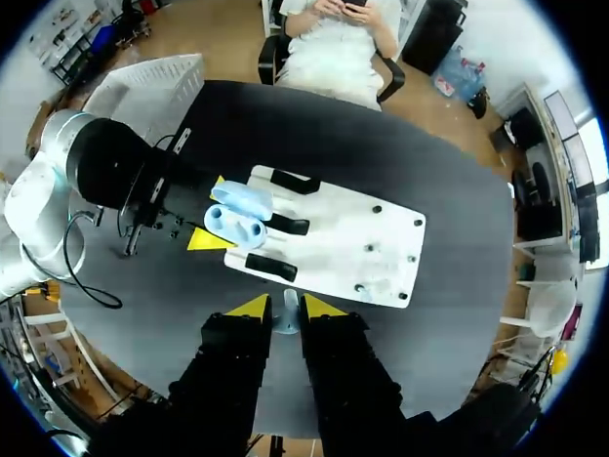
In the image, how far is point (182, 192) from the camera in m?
0.154

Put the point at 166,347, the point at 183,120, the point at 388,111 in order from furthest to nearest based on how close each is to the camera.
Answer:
the point at 388,111, the point at 183,120, the point at 166,347

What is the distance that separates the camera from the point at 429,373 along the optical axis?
0.941ft

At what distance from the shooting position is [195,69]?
0.261m

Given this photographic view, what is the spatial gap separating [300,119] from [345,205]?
169 mm

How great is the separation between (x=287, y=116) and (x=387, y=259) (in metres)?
0.290

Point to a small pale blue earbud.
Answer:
(286, 313)

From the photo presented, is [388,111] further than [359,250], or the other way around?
[388,111]

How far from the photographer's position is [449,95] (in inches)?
47.30

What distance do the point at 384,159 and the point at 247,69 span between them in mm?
1449

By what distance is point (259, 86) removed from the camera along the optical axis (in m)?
0.328

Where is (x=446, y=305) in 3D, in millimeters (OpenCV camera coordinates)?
(271, 146, 305)

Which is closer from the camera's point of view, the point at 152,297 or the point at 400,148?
the point at 152,297

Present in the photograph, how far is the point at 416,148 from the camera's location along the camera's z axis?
0.336m

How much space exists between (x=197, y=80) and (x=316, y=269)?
1.365 ft

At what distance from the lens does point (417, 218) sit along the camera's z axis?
312 mm

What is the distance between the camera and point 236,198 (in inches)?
5.48

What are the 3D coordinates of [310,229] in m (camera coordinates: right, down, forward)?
(0.009, 0.002, 0.296)

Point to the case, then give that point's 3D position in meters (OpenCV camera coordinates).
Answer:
(238, 213), at (-0.048, -0.011, 0.147)
